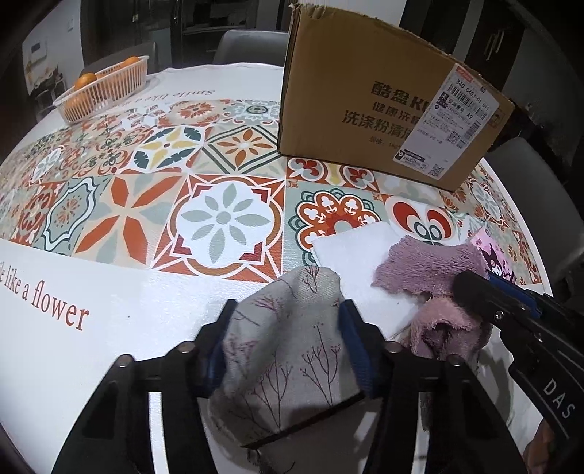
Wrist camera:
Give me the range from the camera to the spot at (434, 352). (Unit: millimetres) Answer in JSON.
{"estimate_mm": 110}
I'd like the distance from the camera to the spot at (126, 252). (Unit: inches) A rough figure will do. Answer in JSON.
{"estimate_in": 5}
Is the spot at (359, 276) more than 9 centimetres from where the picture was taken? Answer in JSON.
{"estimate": true}
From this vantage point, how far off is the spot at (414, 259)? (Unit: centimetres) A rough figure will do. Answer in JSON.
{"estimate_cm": 12}
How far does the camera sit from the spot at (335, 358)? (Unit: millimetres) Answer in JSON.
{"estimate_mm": 109}
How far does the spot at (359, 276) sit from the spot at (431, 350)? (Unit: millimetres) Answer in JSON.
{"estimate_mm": 72}
